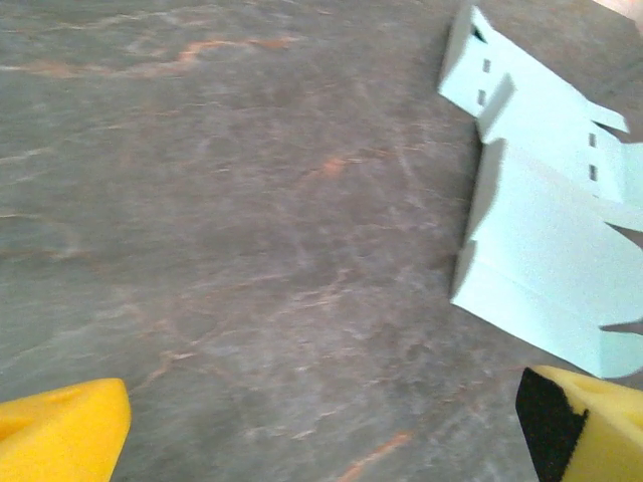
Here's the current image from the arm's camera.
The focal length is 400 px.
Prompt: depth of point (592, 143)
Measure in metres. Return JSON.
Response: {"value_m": 0.418}

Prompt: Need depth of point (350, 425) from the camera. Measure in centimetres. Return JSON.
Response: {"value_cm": 20.7}

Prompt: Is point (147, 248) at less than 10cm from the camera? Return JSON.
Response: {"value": false}

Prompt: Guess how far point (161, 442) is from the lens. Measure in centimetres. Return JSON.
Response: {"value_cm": 17.1}

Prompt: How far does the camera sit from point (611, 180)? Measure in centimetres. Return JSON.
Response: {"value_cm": 40.9}

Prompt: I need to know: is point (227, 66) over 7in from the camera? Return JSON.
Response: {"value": true}

